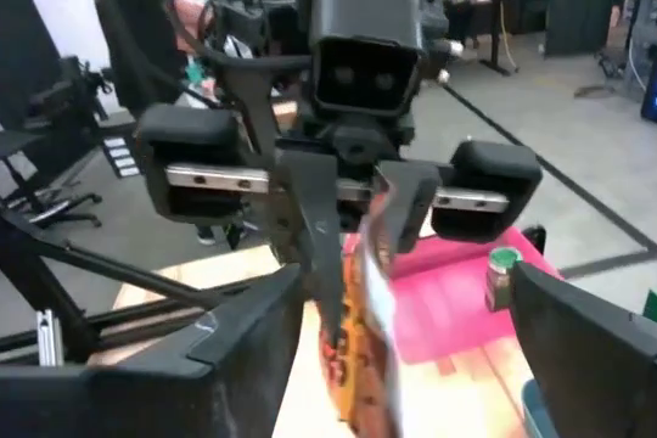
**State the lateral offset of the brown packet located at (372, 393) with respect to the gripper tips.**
0.012 meters to the left.

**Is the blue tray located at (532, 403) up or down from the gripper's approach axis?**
Down.

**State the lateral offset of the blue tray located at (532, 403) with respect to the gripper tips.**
0.161 meters to the right.

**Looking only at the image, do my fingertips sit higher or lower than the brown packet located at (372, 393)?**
Higher.

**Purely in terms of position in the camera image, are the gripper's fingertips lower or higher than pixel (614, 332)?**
Higher.

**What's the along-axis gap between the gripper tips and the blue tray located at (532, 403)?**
~0.242 meters.

